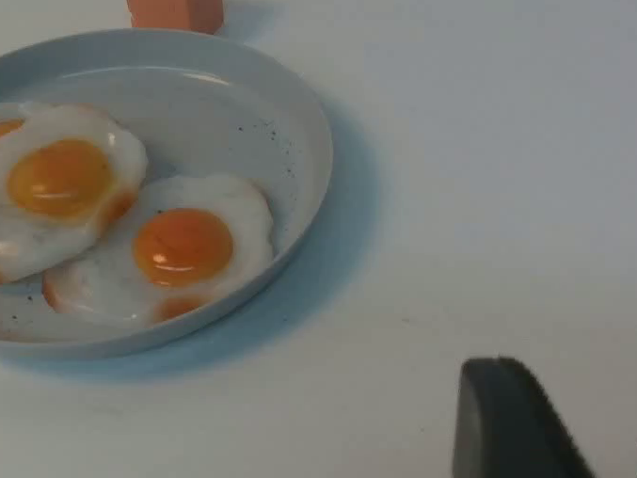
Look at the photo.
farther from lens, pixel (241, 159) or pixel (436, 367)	pixel (241, 159)
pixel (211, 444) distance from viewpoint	26.2 cm
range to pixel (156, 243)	30.7 cm
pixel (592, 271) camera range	31.0 cm
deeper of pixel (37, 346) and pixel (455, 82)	pixel (455, 82)
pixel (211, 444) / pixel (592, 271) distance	14.7 cm
